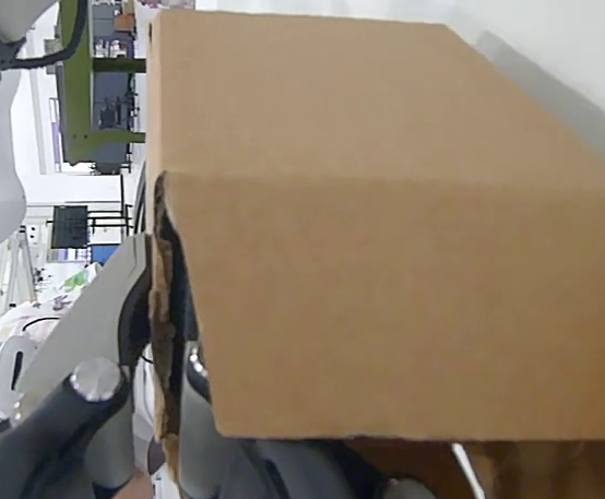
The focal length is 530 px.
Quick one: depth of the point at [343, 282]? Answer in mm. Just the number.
81
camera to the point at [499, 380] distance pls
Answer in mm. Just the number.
83
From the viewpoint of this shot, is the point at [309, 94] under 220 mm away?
yes
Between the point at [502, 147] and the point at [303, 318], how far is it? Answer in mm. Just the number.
50
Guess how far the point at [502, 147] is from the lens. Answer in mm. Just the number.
100
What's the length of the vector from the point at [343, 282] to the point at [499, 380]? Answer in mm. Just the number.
27
